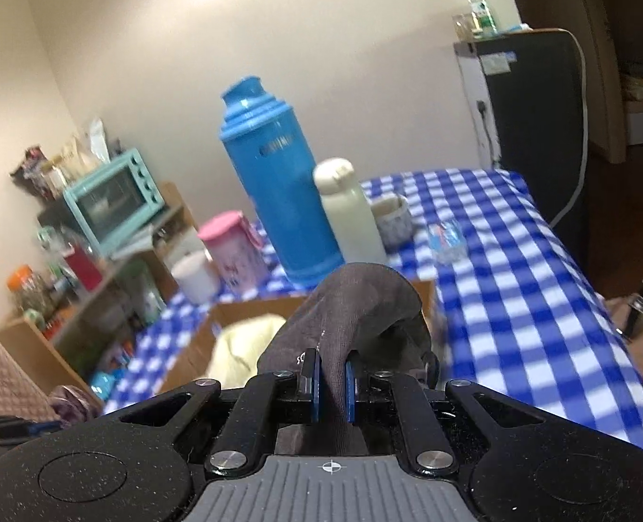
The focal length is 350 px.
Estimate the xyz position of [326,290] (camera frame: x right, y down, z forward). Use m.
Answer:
(0.003, 0.014, 0.164)

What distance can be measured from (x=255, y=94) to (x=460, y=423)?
20.60 inches

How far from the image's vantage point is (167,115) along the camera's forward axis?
4.058 ft

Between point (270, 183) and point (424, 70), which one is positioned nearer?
point (270, 183)

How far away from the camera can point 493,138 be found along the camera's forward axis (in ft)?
2.771

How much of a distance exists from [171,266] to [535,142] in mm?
1323

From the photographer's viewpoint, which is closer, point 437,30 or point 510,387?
point 510,387

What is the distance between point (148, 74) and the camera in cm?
115.0

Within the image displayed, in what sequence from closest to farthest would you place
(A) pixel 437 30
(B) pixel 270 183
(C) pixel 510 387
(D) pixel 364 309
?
1. (D) pixel 364 309
2. (C) pixel 510 387
3. (B) pixel 270 183
4. (A) pixel 437 30

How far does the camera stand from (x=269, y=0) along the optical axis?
3.130ft

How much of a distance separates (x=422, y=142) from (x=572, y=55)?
2.011 ft

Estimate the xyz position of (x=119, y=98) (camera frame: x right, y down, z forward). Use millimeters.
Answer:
(-863, -700, 1213)

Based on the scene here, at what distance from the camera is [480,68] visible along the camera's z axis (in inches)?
28.87

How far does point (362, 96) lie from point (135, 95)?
36.46 inches

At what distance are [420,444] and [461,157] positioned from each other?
125.3cm

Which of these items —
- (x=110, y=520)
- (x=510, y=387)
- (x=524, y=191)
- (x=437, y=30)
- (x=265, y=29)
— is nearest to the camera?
(x=110, y=520)

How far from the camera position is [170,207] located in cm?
143.3

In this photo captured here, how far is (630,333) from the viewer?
0.524 meters

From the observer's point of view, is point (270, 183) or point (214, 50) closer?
point (270, 183)

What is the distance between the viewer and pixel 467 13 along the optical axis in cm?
81.6

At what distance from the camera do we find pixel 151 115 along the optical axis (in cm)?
124.4

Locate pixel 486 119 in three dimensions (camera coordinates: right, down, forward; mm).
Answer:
(452, -395, 843)

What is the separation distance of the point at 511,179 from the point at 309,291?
1.602 ft
